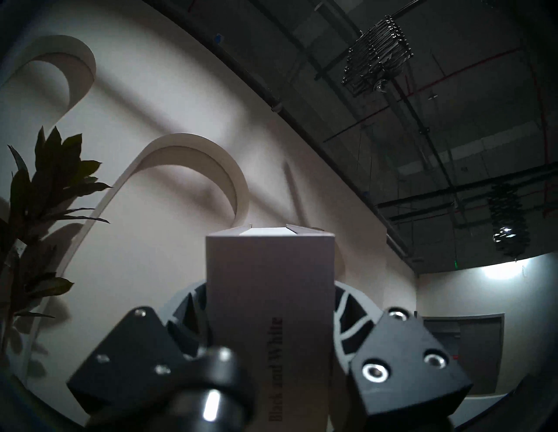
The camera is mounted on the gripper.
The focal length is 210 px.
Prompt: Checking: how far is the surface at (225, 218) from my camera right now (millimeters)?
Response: 1654mm

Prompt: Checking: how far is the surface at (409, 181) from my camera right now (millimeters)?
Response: 4449mm

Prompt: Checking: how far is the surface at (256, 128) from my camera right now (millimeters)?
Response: 1829mm

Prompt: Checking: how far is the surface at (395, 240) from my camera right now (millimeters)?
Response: 3393mm

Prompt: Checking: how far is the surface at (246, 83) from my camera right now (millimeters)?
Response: 1918mm

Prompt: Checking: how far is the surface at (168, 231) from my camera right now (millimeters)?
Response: 1366mm

